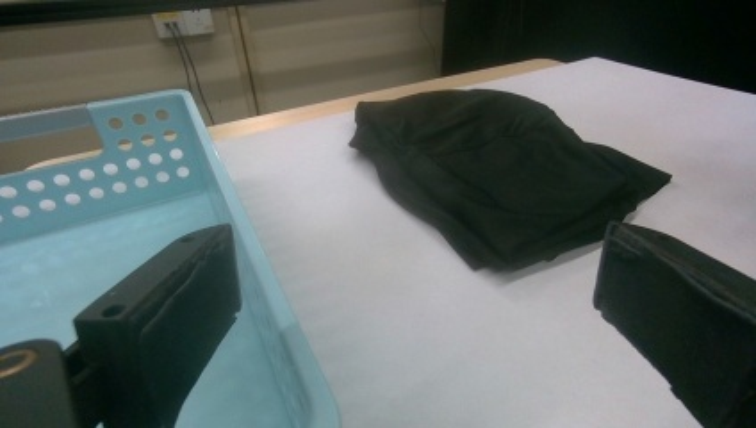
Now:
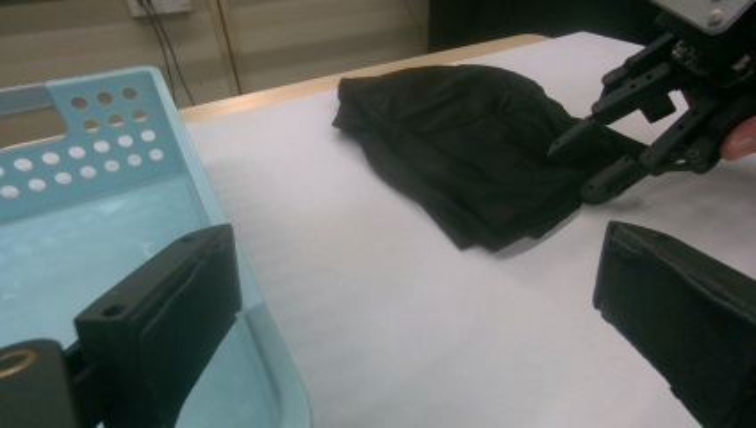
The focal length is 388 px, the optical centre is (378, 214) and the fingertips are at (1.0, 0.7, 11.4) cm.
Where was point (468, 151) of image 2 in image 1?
[479, 173]
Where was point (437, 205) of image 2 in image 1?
[448, 227]
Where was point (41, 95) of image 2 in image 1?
[82, 116]
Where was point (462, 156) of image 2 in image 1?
[473, 178]
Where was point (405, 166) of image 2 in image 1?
[418, 188]
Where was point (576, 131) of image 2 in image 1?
[588, 156]
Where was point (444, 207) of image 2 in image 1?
[454, 229]
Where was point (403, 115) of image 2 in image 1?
[417, 136]
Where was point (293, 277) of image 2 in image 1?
[311, 292]
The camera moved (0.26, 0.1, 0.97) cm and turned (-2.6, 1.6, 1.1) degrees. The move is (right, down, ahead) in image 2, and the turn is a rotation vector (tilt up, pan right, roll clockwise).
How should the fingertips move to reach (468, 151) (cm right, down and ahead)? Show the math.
Same point in image 1: (479, 173)
Lens distortion: small
Without the rotation = (479, 173) rotated by (2.6, -1.6, -1.1) degrees = (467, 154)
Disparity in y = 154 - 151 = 3 px, too small to triangulate
Estimated depth ≈ 29.3 cm
Right of the camera = (x - centre x) × depth / focal length = (468 - 378) × 29.3 / 388 = 6.8 cm
Down from the camera = (y - centre y) × depth / focal length = (151 - 214) × 29.3 / 388 = -4.8 cm
From the fingertips = (right, down, depth) - fingertips = (6.8, -4.8, 29.3) - (1.0, 0.7, 11.4) = (5.8, -5.5, 17.9) cm
Would closing now pinch that exact spot? no
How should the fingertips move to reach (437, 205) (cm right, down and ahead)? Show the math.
Same point in image 1: (448, 227)
Lens distortion: small
Without the rotation = (448, 227) rotated by (2.6, -1.6, -1.1) degrees = (437, 208)
Disparity in y = 208 - 205 = 3 px, too small to triangulate
Estimated depth ≈ 25.5 cm
Right of the camera = (x - centre x) × depth / focal length = (437 - 378) × 25.5 / 388 = 3.9 cm
Down from the camera = (y - centre y) × depth / focal length = (205 - 214) × 25.5 / 388 = -0.6 cm
From the fingertips = (right, down, depth) - fingertips = (3.9, -0.6, 25.5) - (1.0, 0.7, 11.4) = (2.9, -1.3, 14.1) cm
Would closing now pinch that exact spot? no
